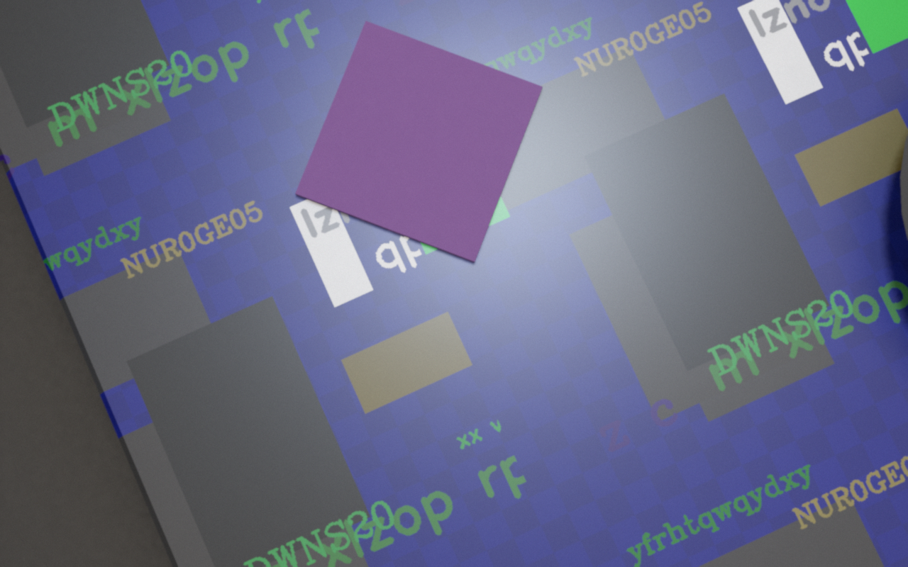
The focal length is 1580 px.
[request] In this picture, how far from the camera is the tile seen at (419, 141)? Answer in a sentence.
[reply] In camera coordinates, the tile seen at (419, 141) has a depth of 0.534 metres.
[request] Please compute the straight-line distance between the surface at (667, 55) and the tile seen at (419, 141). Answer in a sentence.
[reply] Taking depth into account, the surface at (667, 55) and the tile seen at (419, 141) are 0.090 metres apart.
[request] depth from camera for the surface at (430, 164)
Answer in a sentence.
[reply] From where the picture was taken, the surface at (430, 164) is about 0.532 metres away.
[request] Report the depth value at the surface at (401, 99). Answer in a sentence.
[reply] The depth of the surface at (401, 99) is 0.536 metres.
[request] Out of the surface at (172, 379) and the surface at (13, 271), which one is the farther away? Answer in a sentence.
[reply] Seen from the camera, of the surface at (172, 379) and the surface at (13, 271) the further one is the surface at (13, 271).
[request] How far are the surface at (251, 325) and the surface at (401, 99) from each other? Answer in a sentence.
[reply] distance from the surface at (251, 325) to the surface at (401, 99) is roughly 0.091 metres
